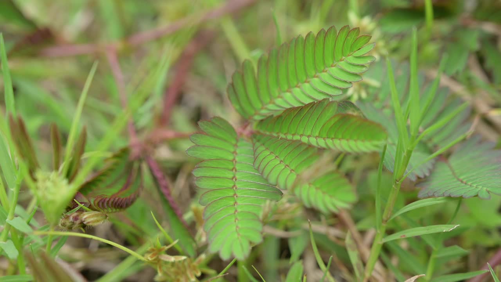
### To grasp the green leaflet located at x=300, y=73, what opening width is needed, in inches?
0.6 inches

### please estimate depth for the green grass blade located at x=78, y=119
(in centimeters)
14.5 centimeters

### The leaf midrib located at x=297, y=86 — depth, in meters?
0.132 meters

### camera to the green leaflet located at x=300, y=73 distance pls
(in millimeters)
132 millimeters

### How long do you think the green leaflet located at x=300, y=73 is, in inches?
1.3 inches

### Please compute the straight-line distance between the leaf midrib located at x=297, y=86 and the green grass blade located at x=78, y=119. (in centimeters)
5.5 centimeters

